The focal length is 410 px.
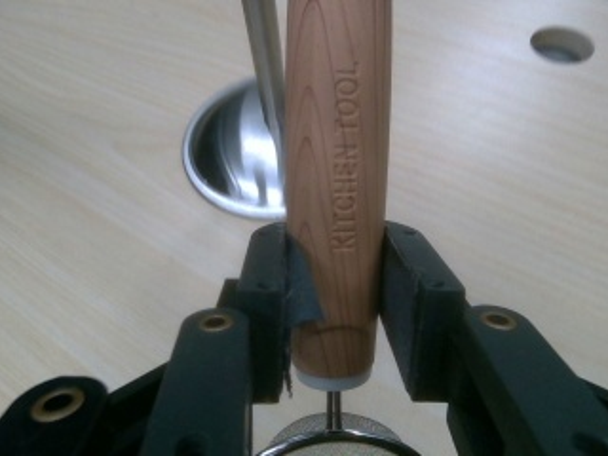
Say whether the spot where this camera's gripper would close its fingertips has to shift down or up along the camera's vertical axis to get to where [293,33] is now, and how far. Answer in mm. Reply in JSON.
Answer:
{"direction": "up", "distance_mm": 47}

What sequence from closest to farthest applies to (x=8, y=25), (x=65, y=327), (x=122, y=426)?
(x=122, y=426), (x=65, y=327), (x=8, y=25)

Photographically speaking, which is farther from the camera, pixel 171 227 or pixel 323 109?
pixel 171 227

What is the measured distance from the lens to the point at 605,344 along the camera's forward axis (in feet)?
0.758

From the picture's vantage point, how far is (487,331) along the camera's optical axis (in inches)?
2.74

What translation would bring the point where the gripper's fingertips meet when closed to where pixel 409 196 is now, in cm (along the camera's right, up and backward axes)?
(6.6, 2.8, -17.4)

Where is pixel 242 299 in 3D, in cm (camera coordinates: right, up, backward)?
(-1.1, -1.3, -7.5)

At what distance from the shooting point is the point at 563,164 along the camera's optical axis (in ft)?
0.960

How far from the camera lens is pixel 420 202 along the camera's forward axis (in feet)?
0.931

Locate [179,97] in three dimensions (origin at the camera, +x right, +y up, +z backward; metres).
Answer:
(-0.105, 0.110, -0.346)

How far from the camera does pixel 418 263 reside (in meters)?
0.084

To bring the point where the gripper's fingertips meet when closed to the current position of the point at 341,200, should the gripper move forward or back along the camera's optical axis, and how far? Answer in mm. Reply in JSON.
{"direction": "back", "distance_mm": 22}

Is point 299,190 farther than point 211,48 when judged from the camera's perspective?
No

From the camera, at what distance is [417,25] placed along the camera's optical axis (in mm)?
378

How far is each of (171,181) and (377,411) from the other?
20.7 cm

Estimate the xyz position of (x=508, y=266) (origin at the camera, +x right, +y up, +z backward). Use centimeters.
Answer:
(12.6, -2.4, -25.7)

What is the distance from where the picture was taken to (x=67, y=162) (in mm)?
318

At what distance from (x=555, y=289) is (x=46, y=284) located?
0.320 metres

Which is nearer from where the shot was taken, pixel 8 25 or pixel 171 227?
pixel 171 227

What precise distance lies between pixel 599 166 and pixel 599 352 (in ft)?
0.440

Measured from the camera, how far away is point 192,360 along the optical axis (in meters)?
0.061

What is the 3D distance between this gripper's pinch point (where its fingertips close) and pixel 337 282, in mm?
19

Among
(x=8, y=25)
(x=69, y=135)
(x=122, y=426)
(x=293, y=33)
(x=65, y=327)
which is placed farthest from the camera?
(x=8, y=25)

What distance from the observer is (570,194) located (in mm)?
280

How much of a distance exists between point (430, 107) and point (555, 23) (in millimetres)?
155

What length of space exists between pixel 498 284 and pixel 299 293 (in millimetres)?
204

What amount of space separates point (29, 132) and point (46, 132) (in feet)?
0.050
